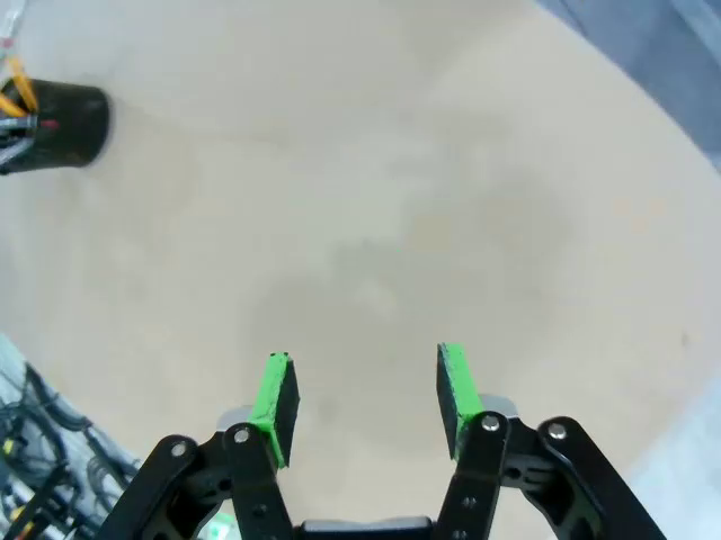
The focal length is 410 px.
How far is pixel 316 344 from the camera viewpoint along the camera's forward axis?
0.334 m

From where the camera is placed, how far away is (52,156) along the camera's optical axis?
0.258 m

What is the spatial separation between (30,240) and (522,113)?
49.5cm

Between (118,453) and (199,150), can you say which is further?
(118,453)

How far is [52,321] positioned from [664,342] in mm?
630

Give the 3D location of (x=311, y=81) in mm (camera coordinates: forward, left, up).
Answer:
(281, 38, 148)

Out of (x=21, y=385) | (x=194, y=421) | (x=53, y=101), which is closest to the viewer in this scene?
(x=53, y=101)

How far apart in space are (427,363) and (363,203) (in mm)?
140

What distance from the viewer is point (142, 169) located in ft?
1.023

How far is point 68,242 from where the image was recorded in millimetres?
338

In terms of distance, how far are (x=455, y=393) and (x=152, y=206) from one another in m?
0.308

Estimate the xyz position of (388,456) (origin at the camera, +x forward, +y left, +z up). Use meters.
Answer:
(0.357, -0.025, -0.165)

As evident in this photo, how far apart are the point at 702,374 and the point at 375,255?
35.9cm

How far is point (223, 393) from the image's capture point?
357 millimetres

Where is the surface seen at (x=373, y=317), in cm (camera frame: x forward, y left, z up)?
(32.2, -0.9, -3.1)

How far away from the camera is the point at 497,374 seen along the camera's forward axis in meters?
0.325

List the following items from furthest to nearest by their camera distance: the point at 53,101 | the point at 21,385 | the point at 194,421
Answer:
the point at 21,385 → the point at 194,421 → the point at 53,101

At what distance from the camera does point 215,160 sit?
0.997 ft

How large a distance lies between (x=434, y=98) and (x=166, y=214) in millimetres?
237

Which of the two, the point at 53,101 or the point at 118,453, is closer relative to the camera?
the point at 53,101

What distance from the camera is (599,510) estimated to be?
6.6cm

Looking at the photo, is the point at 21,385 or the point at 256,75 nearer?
the point at 256,75

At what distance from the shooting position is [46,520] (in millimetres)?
571
